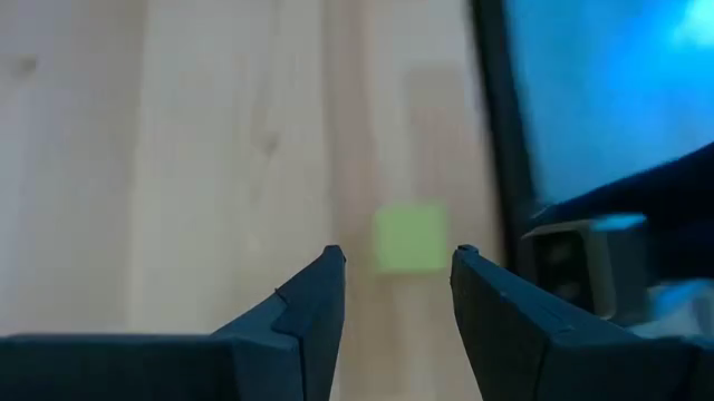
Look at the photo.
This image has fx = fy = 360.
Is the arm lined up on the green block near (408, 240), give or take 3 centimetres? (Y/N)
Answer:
Y
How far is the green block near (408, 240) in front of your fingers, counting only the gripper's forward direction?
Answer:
Around 5.1 centimetres
